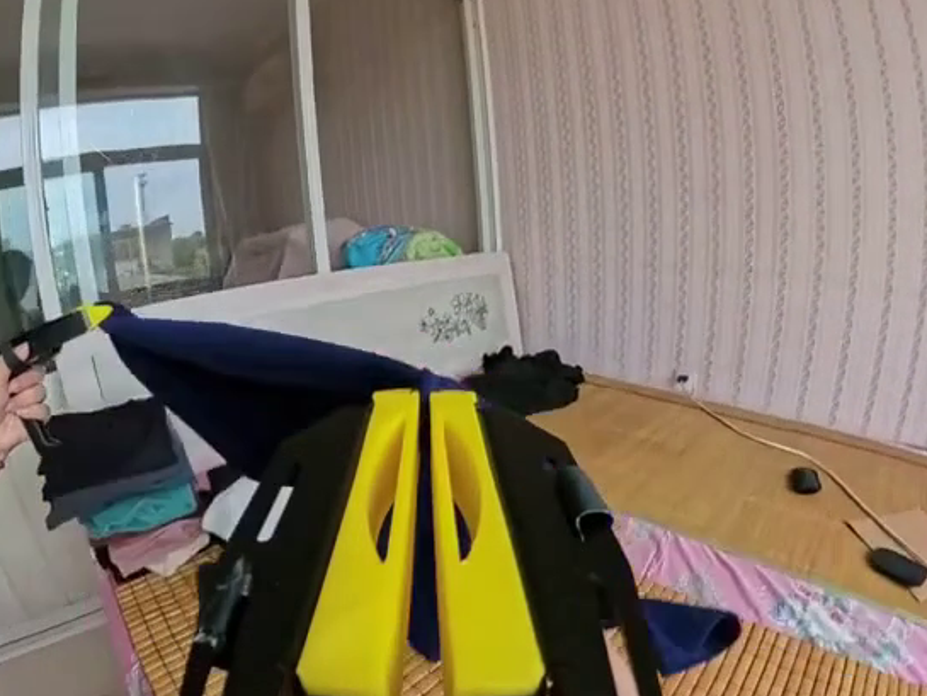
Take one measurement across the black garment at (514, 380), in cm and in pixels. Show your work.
Real size ≈ 37.6 cm
Opposite edges: (468, 377), (579, 386)
Size in pixels = √((579 − 468)² + (386 − 377)²) = 111 px
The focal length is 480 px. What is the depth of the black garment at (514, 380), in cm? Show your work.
Distance from the camera = focal length × real size ÷ size in pixels = 480 × 37.6 ÷ 111 = 162.6 cm
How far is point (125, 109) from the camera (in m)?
1.127
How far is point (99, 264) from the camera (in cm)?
118.0
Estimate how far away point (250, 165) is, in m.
1.412
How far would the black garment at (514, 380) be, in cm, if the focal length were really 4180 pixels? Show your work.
Distance from the camera = focal length × real size ÷ size in pixels = 4180 × 37.6 ÷ 111 = 1415.9 cm
